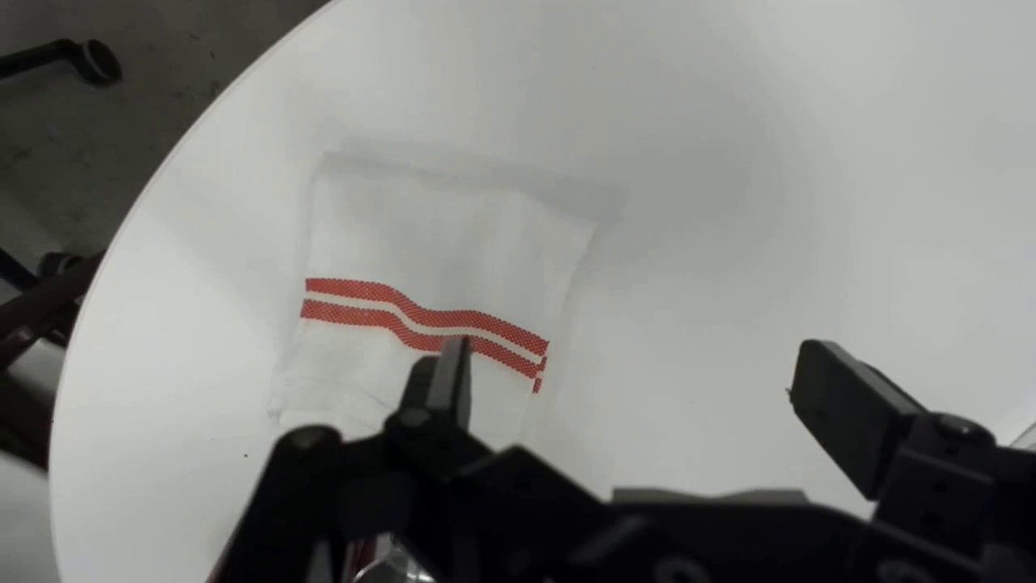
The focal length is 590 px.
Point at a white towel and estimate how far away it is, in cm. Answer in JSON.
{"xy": [447, 253], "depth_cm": 32.8}
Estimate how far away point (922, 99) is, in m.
0.30
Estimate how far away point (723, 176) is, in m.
0.32
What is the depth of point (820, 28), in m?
0.29
